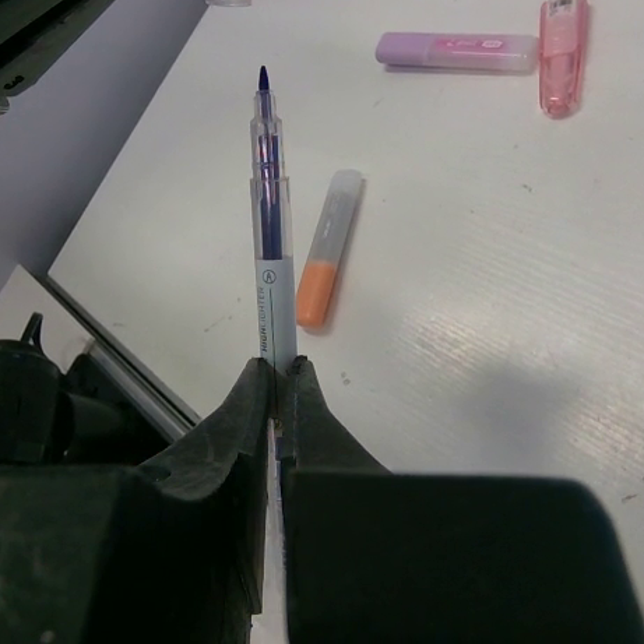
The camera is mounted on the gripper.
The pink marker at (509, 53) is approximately two centimetres in width.
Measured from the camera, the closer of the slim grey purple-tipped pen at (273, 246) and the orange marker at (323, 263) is the slim grey purple-tipped pen.
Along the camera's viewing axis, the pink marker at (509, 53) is thirty-five centimetres out.
